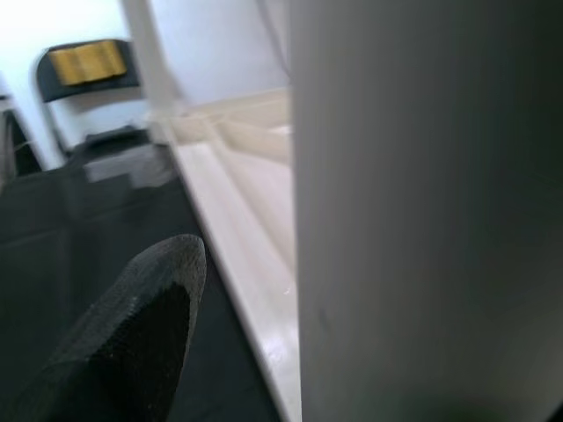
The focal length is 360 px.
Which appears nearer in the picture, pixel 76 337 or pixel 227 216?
pixel 76 337

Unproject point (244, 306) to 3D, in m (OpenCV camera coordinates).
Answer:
(-0.022, 0.058, 0.211)

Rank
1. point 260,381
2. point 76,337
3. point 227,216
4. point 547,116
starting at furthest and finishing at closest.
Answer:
point 227,216
point 260,381
point 76,337
point 547,116

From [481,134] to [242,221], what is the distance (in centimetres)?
25.4

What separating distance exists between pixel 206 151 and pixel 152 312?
347mm

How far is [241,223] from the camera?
28.3 centimetres

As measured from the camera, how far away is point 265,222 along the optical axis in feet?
0.923

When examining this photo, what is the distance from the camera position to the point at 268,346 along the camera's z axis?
0.187 metres

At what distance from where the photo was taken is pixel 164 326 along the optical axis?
7.0 cm

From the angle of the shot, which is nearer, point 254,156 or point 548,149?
point 548,149

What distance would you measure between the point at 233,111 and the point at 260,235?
27.5 cm

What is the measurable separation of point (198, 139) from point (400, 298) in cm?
39.8

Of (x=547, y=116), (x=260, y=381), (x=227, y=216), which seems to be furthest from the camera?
(x=227, y=216)

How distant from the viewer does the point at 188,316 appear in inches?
3.10

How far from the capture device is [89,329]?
6.1 centimetres

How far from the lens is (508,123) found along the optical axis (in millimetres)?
37

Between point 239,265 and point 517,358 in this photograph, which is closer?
point 517,358

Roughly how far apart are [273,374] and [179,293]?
12.1cm

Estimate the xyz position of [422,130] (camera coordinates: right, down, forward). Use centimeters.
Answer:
(1.6, -0.9, 4.1)

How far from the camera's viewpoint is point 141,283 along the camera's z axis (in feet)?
0.230

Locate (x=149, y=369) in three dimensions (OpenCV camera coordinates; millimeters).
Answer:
(-24, 29, 64)

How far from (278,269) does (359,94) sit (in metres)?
0.197

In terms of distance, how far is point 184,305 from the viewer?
0.254 ft
